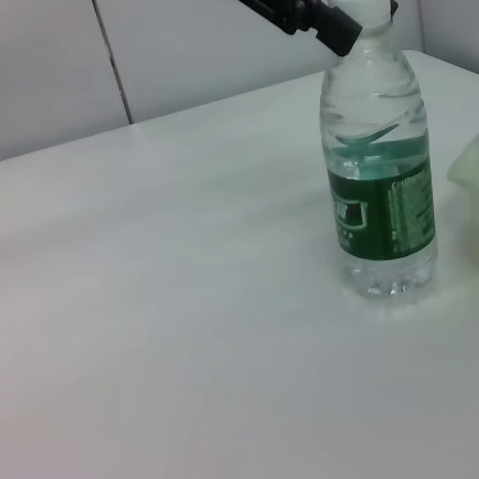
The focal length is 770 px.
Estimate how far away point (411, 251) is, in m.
0.460
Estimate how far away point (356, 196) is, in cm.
44.3
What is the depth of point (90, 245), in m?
0.599
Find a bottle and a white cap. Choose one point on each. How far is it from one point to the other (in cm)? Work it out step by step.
Bottle: pixel (372, 113), depth ≈ 42.5 cm
White cap: pixel (363, 0), depth ≈ 40.8 cm
Difference in the image plane ≈ 5.8 cm
Depth difference = 42.5 − 40.8 = 1.7 cm
Straight-line distance = √(difference in the image plane² + depth difference²) = √(5.8² + 1.7²) = 6.0 cm
